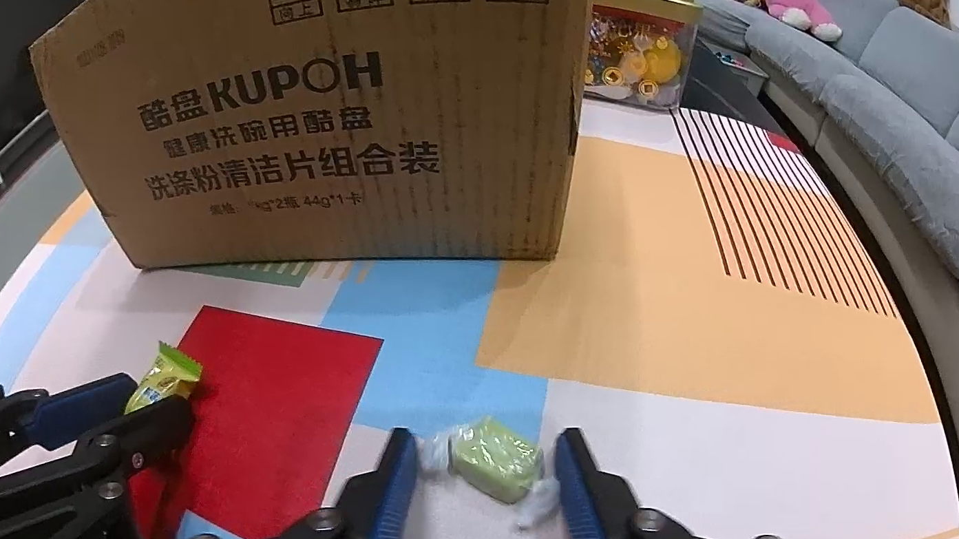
Do you know how wide the pale green sweet at (x=504, y=464) is? Don't use digits. three centimetres
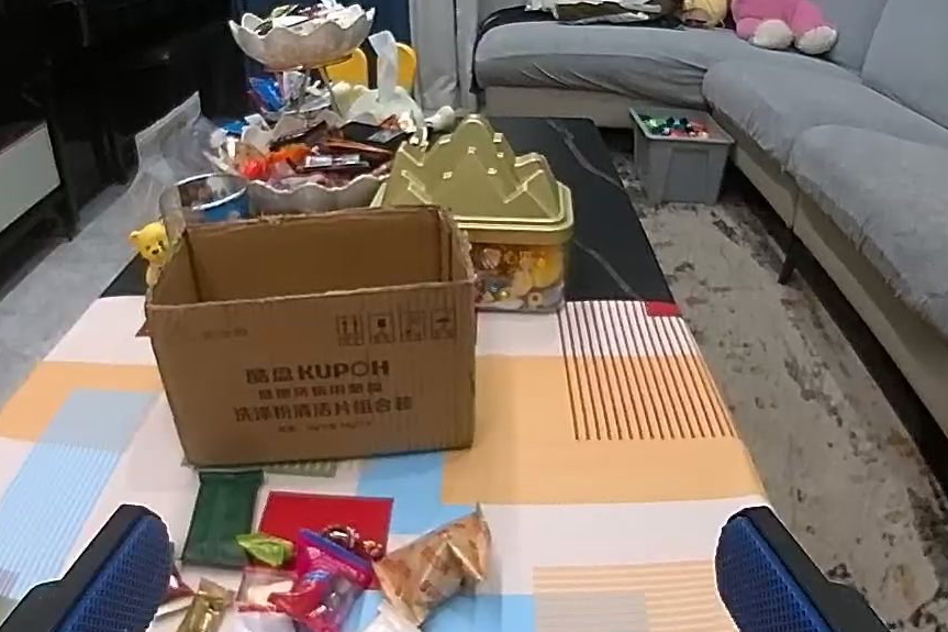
Do you know how wide the cardboard box at (x=326, y=333) is? Don't use digits. twenty-three centimetres
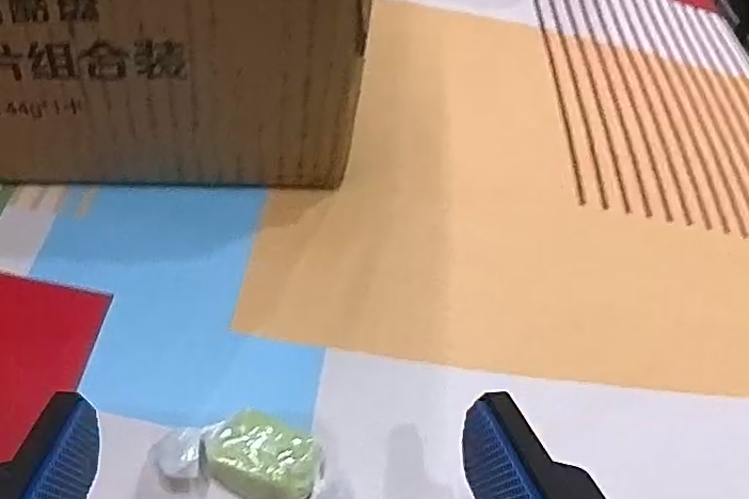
Do you know how wide the pale green candy at (x=268, y=463) is? Don't use digits. three centimetres
